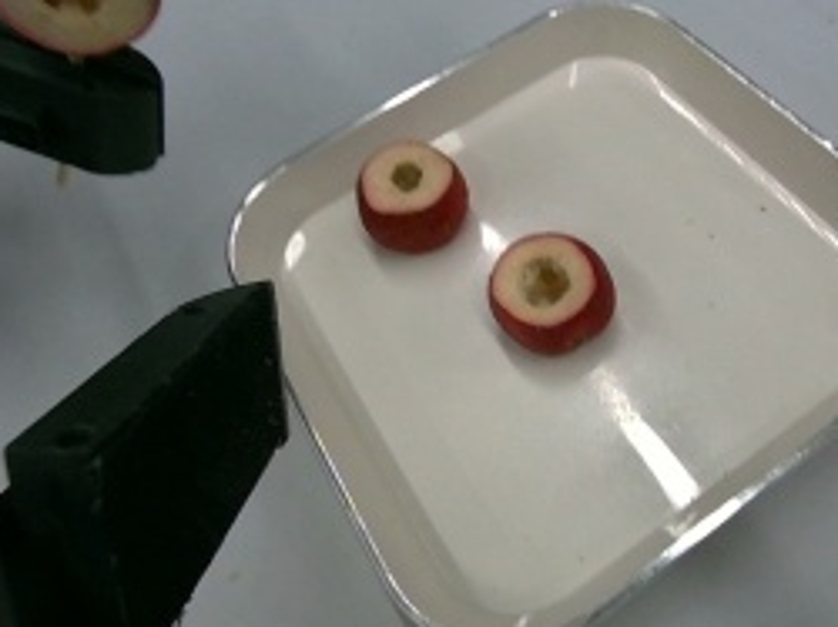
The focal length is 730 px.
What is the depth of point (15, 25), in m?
0.13
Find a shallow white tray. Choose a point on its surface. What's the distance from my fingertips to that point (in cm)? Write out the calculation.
Where the fingertips would meet: at (589, 303), depth ≈ 11.2 cm
Shallow white tray: at (541, 471), depth ≈ 17.4 cm
Forward = object depth − fingertip depth = 17.4 − 11.2 = 6.2 cm
Right of the fingertips ≈ -0.7 cm
Down from the fingertips ≈ 4.4 cm
Distance = √(forward² + right² + down²) = √(6.2² + (-0.7)² + 4.4²) = 7.6 cm
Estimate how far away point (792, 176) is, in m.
0.20
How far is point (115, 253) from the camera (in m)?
0.23
